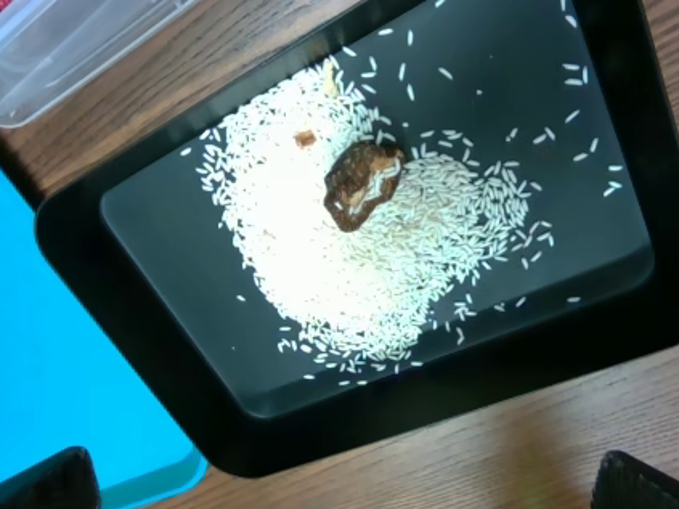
**Question:** Sideways move to line up with the black tray located at x=267, y=419, please. Tell me briefly.
**Answer:** Approximately 48 mm left.

**Question:** Distance from the jaw tips to the black tray located at x=267, y=419 along the approach axis? Tell me briefly.
**Answer:** Estimated 191 mm.

